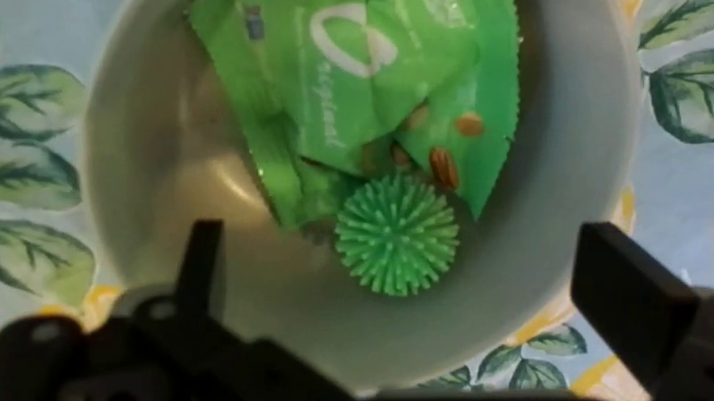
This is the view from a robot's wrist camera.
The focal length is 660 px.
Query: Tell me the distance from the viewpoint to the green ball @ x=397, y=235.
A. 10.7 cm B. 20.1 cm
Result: B.
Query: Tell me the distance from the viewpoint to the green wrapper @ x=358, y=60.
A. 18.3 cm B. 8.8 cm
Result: A.
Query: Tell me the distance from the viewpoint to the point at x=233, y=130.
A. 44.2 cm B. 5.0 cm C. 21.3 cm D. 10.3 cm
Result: C.
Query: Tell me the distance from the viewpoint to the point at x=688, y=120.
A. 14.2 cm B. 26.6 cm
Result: B.
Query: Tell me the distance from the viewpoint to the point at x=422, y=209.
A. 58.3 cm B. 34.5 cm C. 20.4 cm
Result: C.
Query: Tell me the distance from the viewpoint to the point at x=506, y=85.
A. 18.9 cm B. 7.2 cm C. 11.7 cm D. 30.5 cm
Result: A.
